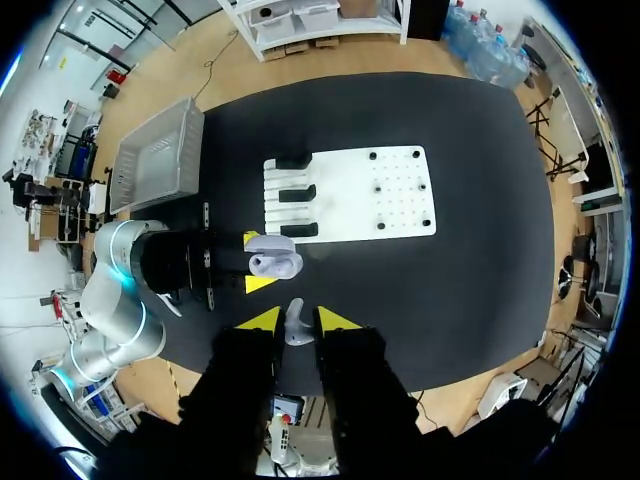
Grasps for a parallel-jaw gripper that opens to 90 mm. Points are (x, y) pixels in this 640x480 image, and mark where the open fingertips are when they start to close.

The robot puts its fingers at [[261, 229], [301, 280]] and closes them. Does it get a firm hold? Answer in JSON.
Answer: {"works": true}

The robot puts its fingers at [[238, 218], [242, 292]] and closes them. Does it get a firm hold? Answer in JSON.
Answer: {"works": false, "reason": "misses"}

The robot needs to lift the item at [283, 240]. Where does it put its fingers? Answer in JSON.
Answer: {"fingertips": [[249, 254], [313, 256]]}

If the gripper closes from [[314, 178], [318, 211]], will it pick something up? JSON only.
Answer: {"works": true}

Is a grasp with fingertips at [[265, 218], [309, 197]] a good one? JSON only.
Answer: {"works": false, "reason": "finger_hits_object"}

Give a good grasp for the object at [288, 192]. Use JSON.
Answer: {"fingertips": [[299, 185], [300, 208]]}

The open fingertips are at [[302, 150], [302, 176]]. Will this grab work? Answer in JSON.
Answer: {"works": true}

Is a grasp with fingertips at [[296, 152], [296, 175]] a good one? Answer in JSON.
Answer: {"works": true}

